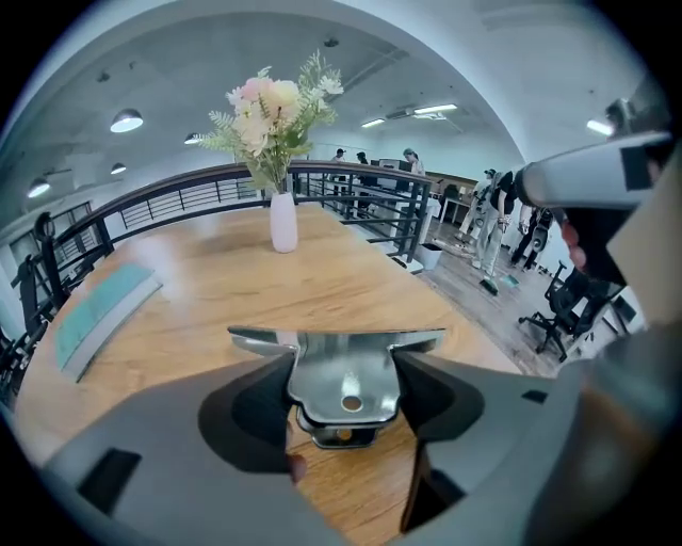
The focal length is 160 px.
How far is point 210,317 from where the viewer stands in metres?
0.18

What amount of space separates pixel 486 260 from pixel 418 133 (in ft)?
14.10

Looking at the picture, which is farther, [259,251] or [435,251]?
[435,251]

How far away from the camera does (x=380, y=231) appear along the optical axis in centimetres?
208.2

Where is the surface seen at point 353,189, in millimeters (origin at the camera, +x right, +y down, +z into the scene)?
(202, -1447, 2529)

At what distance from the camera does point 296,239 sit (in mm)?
351

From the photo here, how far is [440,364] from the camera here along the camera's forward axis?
60 mm

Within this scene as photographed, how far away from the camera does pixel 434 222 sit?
379.3 cm

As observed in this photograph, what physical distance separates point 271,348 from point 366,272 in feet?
0.77

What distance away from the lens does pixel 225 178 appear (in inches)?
26.57

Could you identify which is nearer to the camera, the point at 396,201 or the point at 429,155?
the point at 396,201

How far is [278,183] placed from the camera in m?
0.26

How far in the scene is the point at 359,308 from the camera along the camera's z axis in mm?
223

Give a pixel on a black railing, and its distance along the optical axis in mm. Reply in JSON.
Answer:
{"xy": [352, 197], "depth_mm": 1076}

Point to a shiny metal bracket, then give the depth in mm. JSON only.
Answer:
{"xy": [338, 374], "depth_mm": 71}

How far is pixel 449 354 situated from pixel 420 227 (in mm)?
1555

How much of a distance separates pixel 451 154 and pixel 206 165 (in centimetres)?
707.5

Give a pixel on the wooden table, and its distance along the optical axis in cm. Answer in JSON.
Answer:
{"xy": [320, 288], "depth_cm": 25.3}

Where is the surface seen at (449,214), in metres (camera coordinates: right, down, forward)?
(2.999, -1.667, 3.839)

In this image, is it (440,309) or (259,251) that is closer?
(440,309)
